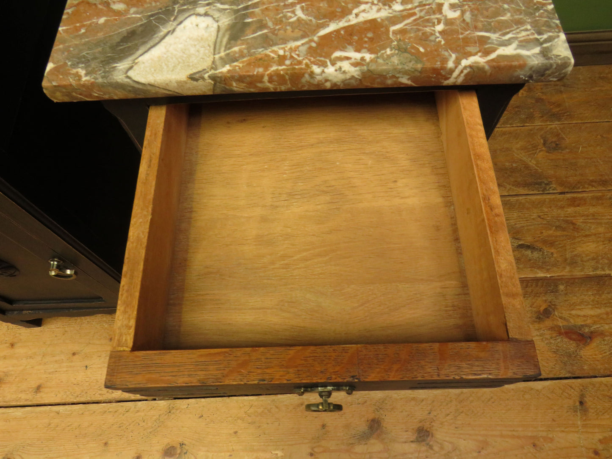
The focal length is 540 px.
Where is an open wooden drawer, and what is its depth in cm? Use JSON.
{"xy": [317, 252], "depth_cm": 50.7}
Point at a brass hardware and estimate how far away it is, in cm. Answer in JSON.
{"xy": [324, 398], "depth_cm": 43.9}
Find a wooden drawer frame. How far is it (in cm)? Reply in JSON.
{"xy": [322, 362], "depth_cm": 40.0}
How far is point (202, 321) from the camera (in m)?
0.479
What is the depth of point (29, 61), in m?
0.534
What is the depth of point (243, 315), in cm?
48.1
